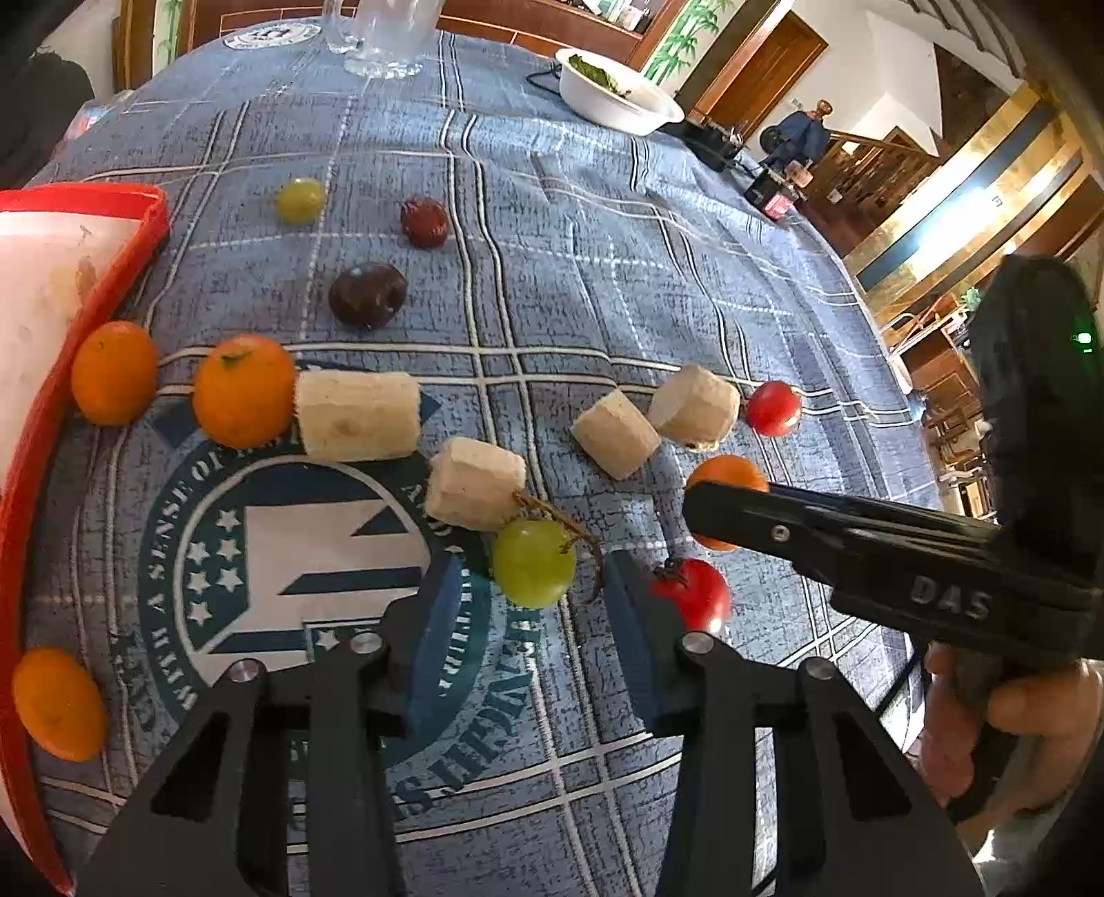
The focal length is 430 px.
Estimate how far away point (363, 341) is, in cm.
14.8
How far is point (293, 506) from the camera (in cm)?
11.6
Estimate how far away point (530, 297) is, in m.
0.189
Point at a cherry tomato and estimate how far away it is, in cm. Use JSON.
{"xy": [772, 412], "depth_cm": 20.0}
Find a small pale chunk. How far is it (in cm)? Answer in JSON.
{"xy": [477, 477], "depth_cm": 12.0}
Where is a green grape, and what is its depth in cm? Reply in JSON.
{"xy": [530, 565], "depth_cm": 11.6}
